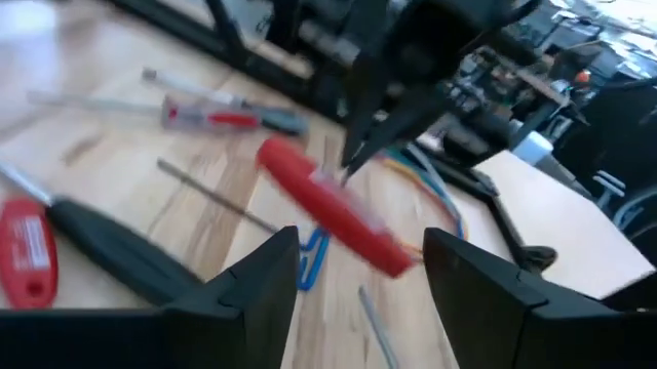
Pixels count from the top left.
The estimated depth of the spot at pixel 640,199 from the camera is 116in.
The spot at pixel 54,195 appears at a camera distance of 9in.
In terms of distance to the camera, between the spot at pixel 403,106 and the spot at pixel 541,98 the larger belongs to the spot at pixel 541,98.
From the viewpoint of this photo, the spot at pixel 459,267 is 3in away.
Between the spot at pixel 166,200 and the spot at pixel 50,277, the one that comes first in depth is the spot at pixel 50,277.
